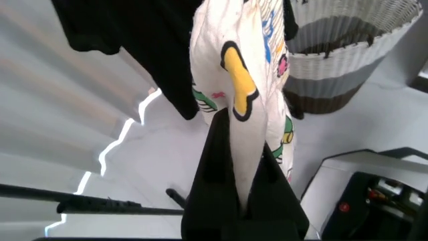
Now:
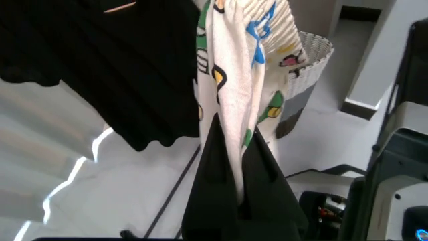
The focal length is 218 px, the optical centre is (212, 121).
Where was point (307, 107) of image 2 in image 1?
[369, 80]
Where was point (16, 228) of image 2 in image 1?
[79, 176]
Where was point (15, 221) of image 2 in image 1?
[77, 171]
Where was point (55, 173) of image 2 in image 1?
[108, 132]
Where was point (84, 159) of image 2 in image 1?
[132, 121]
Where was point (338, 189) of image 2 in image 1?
[396, 172]
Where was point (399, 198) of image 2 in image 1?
out of view
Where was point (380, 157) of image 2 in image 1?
out of view
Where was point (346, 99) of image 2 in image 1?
[420, 73]
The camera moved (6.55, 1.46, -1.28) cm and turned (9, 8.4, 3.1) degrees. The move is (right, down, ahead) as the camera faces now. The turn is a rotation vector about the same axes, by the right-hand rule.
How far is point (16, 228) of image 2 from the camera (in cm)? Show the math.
Match in image 1: (79, 176)
Lens distortion: small
Corrected for the turn = (79, 176) rotated by (-9, -8.4, -3.1) degrees = (25, 233)
Parallax in x = 25 - 16 = 9 px, too small to triangulate
Estimated depth ≈ 110.4 cm
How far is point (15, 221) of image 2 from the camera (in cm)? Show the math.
Match in image 1: (77, 171)
Lens distortion: small
Corrected for the turn = (77, 171) rotated by (-9, -8.4, -3.1) degrees = (23, 227)
Parallax in x = 23 - 15 = 8 px, too small to triangulate
Estimated depth ≈ 108.1 cm
